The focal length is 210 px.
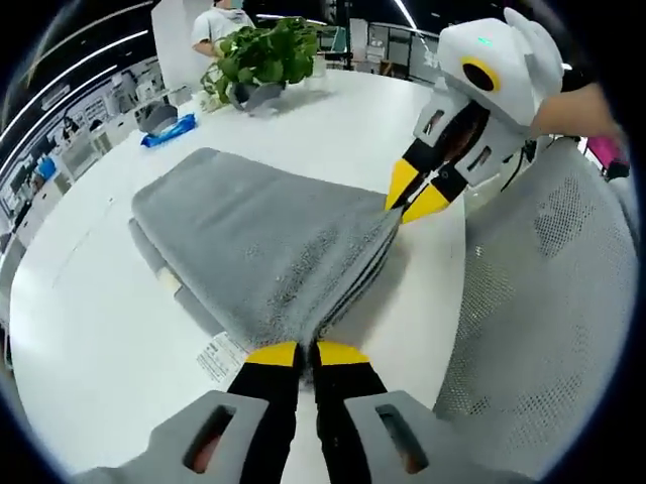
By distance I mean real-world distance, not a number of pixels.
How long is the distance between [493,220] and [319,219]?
0.704 feet

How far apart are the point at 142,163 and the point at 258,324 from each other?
0.509 metres

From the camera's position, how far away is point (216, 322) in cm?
15.8

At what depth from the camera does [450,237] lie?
0.219 meters

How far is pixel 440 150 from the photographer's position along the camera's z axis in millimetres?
138

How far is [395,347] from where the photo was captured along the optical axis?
0.150 meters

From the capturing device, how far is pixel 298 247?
0.180 metres

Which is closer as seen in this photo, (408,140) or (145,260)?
(145,260)

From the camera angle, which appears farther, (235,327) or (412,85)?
(412,85)

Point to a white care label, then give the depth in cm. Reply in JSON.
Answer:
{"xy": [217, 358], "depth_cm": 14.1}

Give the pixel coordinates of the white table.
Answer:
(91, 333)

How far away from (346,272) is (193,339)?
0.140m

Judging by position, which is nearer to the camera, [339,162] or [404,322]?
[404,322]

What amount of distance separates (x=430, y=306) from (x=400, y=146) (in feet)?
0.999

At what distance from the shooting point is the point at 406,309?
0.170 metres

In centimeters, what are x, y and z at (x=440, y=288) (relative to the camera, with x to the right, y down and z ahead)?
(12.0, 4.2, 18.0)

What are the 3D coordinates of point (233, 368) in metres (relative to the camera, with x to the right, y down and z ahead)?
(-0.064, 0.095, 0.137)

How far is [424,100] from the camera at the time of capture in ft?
2.251

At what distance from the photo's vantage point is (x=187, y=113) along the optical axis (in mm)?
600
